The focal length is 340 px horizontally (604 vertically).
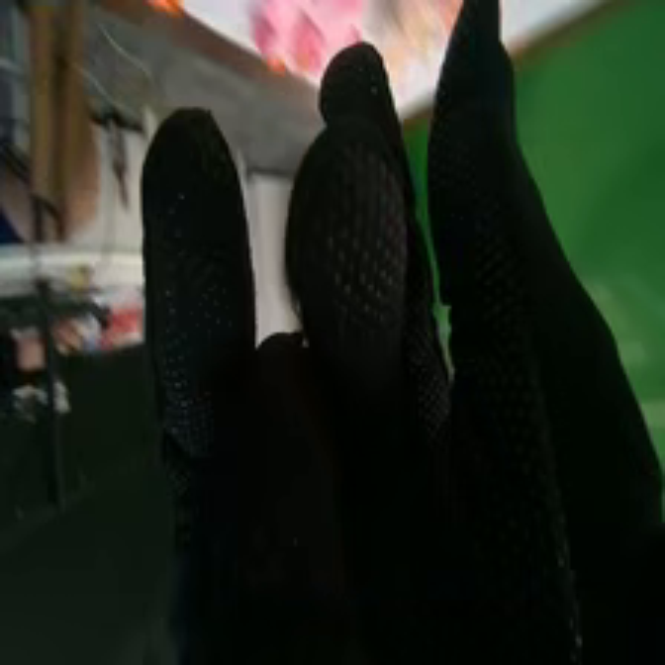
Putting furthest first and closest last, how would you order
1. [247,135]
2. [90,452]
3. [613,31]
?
[247,135] > [90,452] > [613,31]

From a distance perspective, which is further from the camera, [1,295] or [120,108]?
[120,108]

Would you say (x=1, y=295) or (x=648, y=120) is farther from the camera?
(x=1, y=295)

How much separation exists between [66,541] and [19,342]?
0.733ft

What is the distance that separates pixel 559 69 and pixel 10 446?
900mm

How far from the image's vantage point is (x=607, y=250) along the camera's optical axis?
0.419 meters

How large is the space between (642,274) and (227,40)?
48.8cm

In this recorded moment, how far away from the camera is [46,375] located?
0.604m

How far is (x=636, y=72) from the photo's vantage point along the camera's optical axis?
1.238 ft

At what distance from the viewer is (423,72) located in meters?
0.359

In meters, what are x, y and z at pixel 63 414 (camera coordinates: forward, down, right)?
(0.651, 0.092, -0.533)

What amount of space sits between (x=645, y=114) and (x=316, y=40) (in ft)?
1.297

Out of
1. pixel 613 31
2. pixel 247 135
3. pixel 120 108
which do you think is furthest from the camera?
pixel 247 135

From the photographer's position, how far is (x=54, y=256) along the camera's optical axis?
1.721ft

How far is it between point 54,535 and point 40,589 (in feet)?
0.167

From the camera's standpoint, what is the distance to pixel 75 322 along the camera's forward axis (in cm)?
66.0

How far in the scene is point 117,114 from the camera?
1.859m

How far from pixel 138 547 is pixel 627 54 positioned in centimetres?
97.1

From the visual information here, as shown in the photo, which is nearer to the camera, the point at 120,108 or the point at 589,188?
the point at 589,188

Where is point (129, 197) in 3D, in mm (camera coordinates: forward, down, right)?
(1898, -427, -1178)

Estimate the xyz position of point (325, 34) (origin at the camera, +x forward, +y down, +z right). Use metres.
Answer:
(0.235, -0.117, -0.008)

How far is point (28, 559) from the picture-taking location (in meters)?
0.581

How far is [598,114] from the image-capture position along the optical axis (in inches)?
15.78
